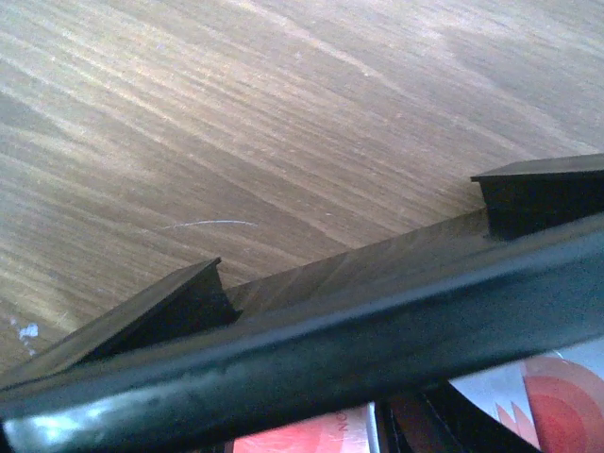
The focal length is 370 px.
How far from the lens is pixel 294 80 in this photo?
4.21 inches

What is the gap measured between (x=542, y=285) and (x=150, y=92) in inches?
4.31

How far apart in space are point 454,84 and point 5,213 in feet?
0.46

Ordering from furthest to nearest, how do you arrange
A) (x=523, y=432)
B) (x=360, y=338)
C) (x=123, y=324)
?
1. (x=523, y=432)
2. (x=123, y=324)
3. (x=360, y=338)

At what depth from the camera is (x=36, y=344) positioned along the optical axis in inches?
4.55

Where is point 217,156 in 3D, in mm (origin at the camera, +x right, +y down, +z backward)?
(-25, -21, -109)

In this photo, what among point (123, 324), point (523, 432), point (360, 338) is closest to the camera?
point (360, 338)

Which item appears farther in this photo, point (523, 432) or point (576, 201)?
point (523, 432)

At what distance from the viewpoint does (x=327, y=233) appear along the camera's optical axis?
0.365 ft

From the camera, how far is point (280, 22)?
10.5 cm

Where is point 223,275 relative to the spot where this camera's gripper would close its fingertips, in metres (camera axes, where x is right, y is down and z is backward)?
(-0.025, -0.019, -0.017)

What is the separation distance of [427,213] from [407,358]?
0.08 meters

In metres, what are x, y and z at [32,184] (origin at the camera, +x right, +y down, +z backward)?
(-0.082, -0.013, -0.111)

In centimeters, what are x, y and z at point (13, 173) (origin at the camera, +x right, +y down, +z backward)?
(-8.8, -1.7, -11.0)

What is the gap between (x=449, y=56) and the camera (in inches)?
4.17

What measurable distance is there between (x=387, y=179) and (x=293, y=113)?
34 millimetres

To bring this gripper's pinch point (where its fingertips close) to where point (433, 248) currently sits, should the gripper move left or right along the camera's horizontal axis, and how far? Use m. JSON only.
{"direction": "right", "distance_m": 0.029}

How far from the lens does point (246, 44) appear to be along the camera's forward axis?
0.11m

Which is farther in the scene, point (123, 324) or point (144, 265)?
point (144, 265)

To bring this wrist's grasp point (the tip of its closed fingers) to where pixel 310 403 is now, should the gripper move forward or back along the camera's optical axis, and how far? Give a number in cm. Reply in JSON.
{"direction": "back", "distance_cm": 6.2}

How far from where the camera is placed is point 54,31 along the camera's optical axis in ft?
0.35

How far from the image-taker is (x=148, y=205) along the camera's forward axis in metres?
0.11

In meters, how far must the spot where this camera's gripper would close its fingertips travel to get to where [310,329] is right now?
0.07

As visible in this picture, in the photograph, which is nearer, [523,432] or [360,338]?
[360,338]

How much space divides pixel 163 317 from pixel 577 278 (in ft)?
0.19

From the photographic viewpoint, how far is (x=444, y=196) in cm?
11.0

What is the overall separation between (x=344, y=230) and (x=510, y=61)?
0.224 feet
